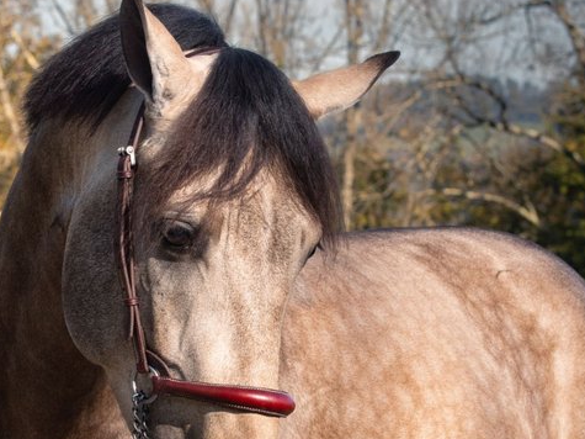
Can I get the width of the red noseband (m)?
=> 0.03 m.
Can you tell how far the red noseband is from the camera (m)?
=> 2.42 m.
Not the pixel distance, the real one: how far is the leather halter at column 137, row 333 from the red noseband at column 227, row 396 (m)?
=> 0.16 m.
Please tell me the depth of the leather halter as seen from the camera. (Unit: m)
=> 2.52 m.
